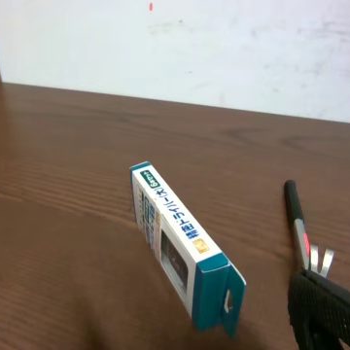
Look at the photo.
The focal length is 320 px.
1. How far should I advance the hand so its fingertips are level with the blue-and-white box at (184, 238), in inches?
4.4 inches.
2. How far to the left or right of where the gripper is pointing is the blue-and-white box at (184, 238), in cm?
Right: 3.8 centimeters.
